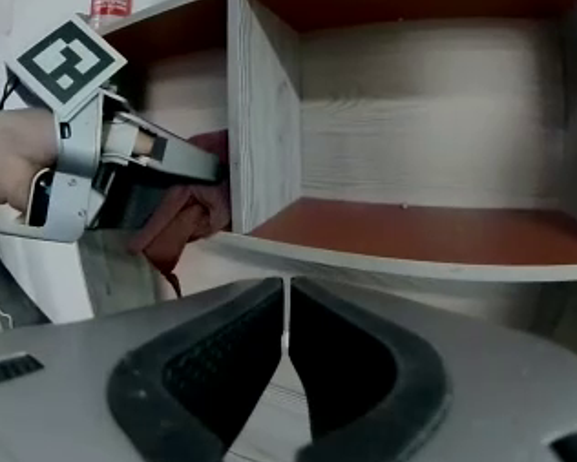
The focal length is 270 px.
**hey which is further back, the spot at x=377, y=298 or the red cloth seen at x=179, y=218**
The red cloth seen at x=179, y=218.

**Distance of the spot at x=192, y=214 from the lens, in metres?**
0.246 metres.

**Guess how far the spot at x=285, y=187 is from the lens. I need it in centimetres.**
29.5 centimetres.

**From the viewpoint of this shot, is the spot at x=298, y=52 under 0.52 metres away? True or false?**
True.

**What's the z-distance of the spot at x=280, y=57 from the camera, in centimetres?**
23.7 centimetres.

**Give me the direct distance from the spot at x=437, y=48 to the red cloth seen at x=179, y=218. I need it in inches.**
12.1 inches.

